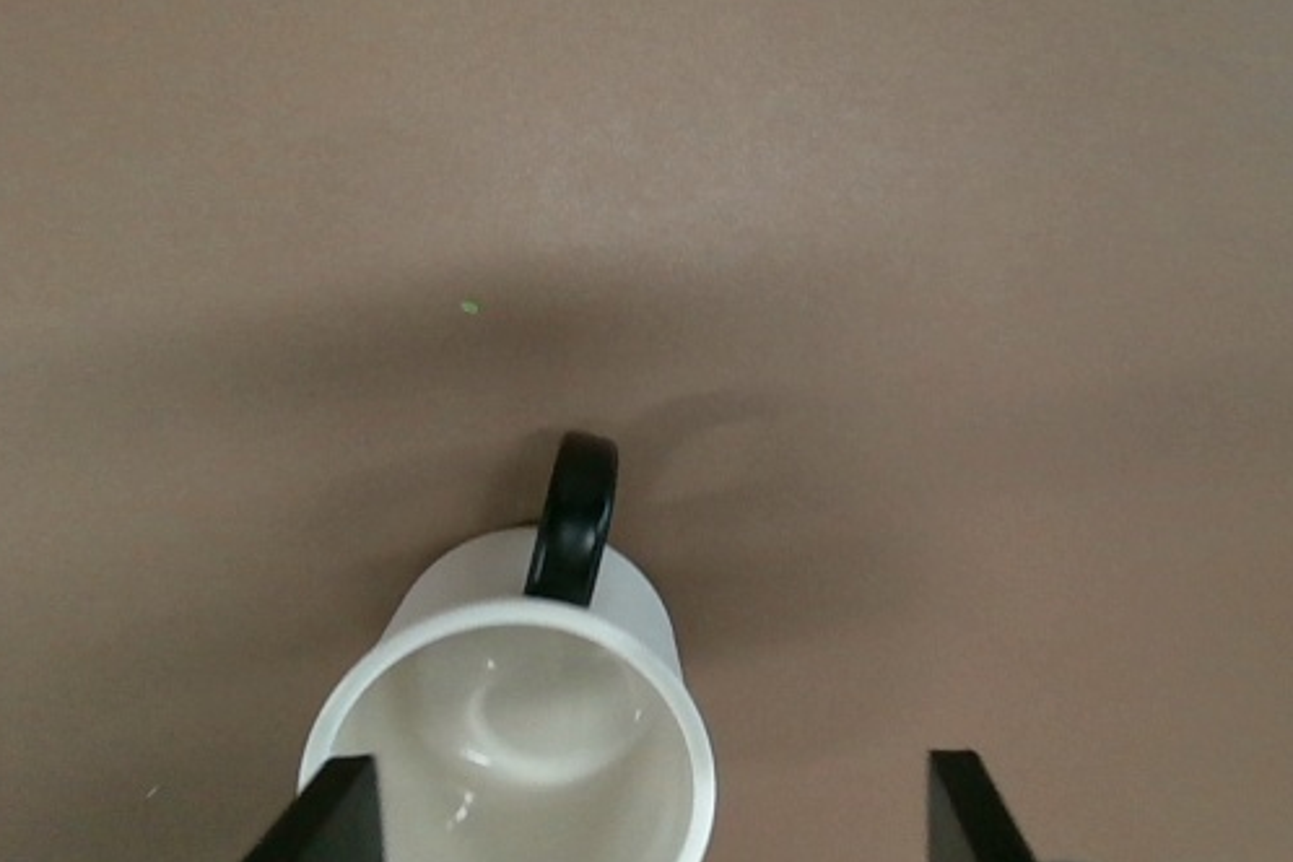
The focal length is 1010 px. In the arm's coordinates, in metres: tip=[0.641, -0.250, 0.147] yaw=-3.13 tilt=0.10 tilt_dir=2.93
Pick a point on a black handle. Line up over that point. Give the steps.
Black handle: at (577, 504)
Spot straight below the gripper: (633, 534)
Gap right in the picture: about -0.015 m
Gap up in the picture: about 0.022 m
Picture right, in the arm's axes = (cos(yaw), sin(yaw)) = (cos(-3.13), sin(-3.13)) = (-1.000, -0.012)
Picture up, in the arm's axes = (-sin(yaw), cos(yaw)) = (0.012, -1.000)
Move = gap right * picture right + gap up * picture up = -0.015 * (-1.000, -0.012) + 0.022 * (0.012, -1.000) = (0.015, -0.022) m
Target = tip + move = (0.641, -0.250) + (0.015, -0.022) = (0.656, -0.272) m
Distance to move = sqrt(0.015^2 + (-0.022)^2) = 0.027 m
Lined up already (within 0.02 m)? 0.027 >= 0.02, so no
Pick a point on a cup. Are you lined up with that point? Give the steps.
Cup: at (520, 707)
Spot straight below the gripper: (633, 534)
Gap right in the picture: about -0.037 m
Gap up in the picture: about -0.056 m
Picture right, in the arm's axes = (cos(yaw), sin(yaw)) = (cos(-3.13), sin(-3.13)) = (-1.000, -0.012)
Picture up, in the arm's axes = (-sin(yaw), cos(yaw)) = (0.012, -1.000)
Move = gap right * picture right + gap up * picture up = -0.037 * (-1.000, -0.012) + (-0.056) * (0.012, -1.000) = (0.036, 0.056) m
Target = tip + move = (0.641, -0.250) + (0.036, 0.056) = (0.677, -0.194) m
Distance to move = sqrt(0.036^2 + 0.056^2) = 0.067 m
Lined up (within 0.02 m)? 0.067 >= 0.02, so no
